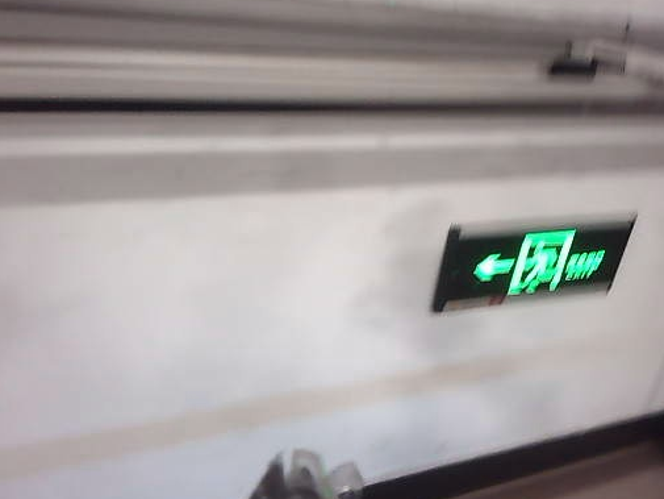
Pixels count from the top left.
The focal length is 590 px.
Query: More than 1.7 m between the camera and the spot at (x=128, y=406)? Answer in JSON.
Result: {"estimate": false}
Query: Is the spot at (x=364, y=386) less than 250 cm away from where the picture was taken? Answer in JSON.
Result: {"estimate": true}
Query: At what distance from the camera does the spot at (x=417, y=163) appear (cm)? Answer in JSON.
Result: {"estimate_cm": 83.1}
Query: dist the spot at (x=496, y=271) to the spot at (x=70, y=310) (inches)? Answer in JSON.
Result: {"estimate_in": 25.3}
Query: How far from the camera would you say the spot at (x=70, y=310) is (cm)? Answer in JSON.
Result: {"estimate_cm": 75.5}
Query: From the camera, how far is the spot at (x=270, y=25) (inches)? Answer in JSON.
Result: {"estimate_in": 14.2}
